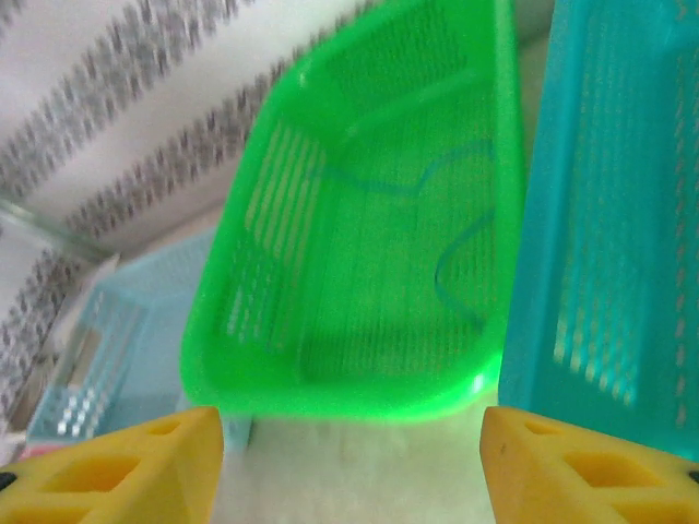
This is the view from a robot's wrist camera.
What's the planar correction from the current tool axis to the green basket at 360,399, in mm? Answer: 5 mm to the right, 78 mm down
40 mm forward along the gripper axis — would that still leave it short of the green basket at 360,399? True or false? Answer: true
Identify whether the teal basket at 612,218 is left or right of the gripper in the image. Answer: right
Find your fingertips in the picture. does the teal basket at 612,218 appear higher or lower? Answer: higher
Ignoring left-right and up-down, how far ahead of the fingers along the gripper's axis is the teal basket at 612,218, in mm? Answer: 137 mm
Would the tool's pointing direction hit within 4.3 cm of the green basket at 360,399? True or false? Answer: false
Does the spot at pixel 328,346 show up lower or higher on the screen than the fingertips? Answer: higher
